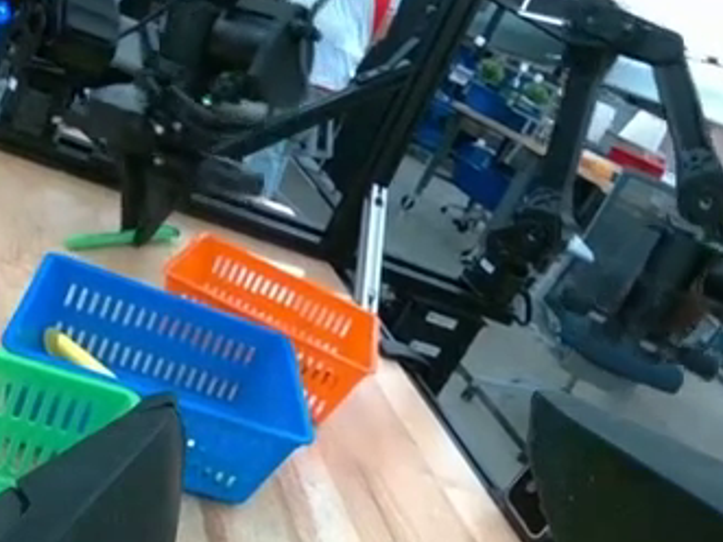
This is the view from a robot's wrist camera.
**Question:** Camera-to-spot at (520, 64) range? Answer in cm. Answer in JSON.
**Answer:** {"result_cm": 354.0}

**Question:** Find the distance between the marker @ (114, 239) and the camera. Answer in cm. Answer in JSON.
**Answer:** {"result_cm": 58.9}

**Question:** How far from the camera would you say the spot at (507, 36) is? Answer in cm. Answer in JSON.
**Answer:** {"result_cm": 360.4}

